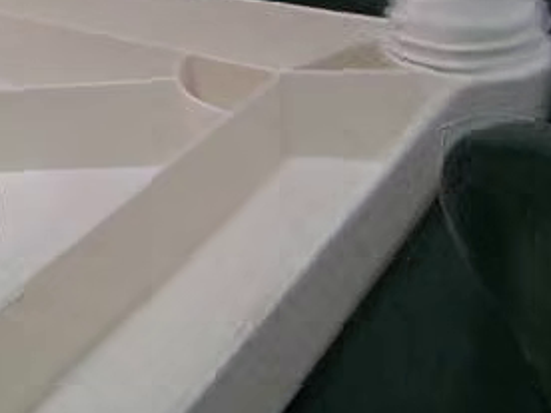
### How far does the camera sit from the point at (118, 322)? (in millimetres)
201 mm or so.

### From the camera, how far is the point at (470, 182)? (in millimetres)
About 98 mm from the camera.

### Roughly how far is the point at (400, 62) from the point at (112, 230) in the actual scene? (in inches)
4.3 in or so.

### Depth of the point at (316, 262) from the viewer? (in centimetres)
Its depth is about 19.1 cm.

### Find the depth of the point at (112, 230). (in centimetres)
Roughly 19.7 cm.

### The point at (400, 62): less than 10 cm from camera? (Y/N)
N

